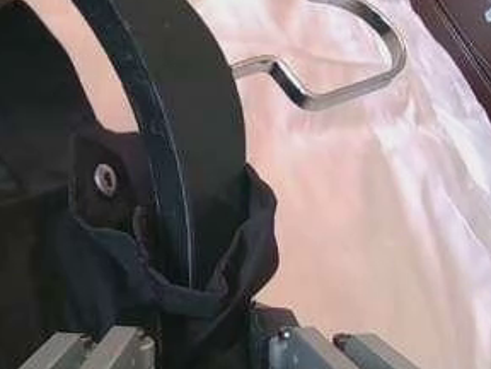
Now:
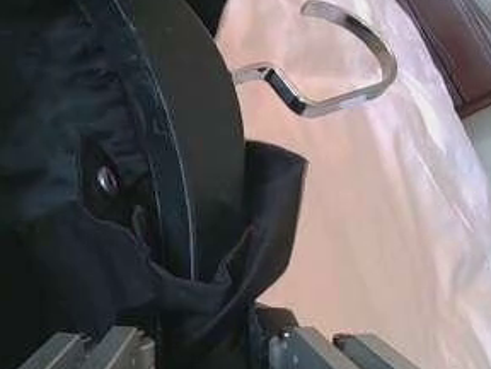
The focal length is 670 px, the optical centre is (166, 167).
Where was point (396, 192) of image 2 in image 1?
[423, 245]
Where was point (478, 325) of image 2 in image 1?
out of view
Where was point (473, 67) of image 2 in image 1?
out of view
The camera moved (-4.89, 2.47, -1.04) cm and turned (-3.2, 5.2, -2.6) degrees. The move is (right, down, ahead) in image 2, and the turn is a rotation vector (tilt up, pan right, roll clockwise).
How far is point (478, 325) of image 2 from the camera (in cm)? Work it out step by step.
Same point in image 1: out of view, so can't triangulate
Estimated depth ~ 74.6 cm
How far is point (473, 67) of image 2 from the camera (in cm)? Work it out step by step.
Same point in image 1: out of view, so can't triangulate
Estimated depth ~ 258.2 cm
